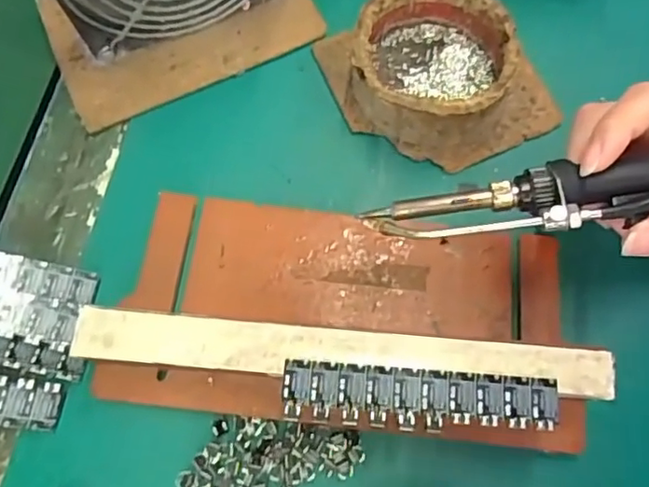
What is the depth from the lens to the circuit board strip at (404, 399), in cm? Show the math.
Edge pixels: (282, 389), (560, 411)
Actual size parallel to the image plane ~ 11.1 cm
Size in the image = sqrt((560 - 282)**2 + (411 - 389)**2) = 279 px
Focal length ~ 600 px
Distance from the camera = focal length * actual size / size in the image = 600 * 11.1 / 279 = 23.9 cm
